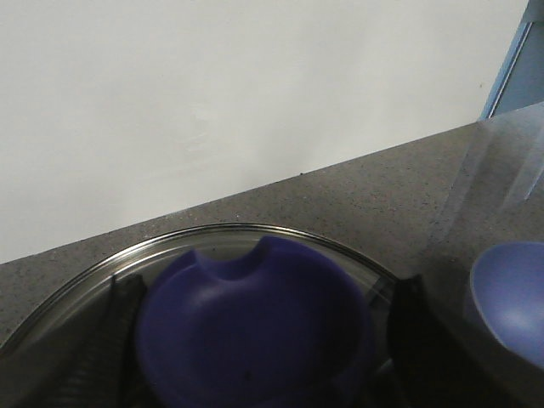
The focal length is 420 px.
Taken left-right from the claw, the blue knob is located 4 millimetres to the left.
